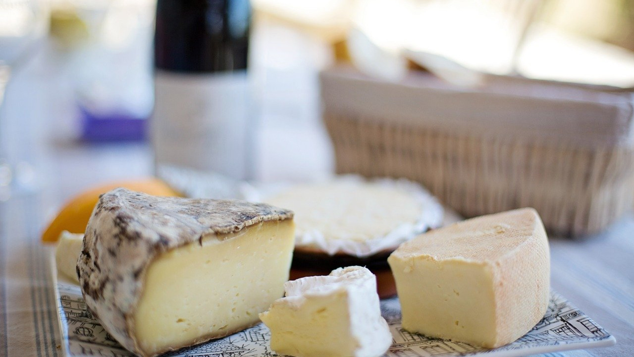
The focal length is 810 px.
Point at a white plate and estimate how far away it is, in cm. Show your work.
Position in the image: (405, 344)
Edges: (59, 325), (615, 340)
Apparent size = √((615 - 59)² + (340 - 325)²) = 556 px
True size ≈ 27.8 cm
Depth = focal length · true size / apparent size = 810 · 27.8 / 556 = 40.5 cm
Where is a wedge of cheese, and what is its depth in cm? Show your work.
Position in the image: (182, 267)
Edges: (79, 278), (290, 255)
Apparent size = √((290 - 79)² + (278 - 255)²) = 212 px
True size ≈ 10.6 cm
Depth = focal length · true size / apparent size = 810 · 10.6 / 212 = 40.5 cm
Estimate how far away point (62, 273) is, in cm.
45.9
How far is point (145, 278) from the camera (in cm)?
38.1
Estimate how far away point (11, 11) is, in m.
0.608
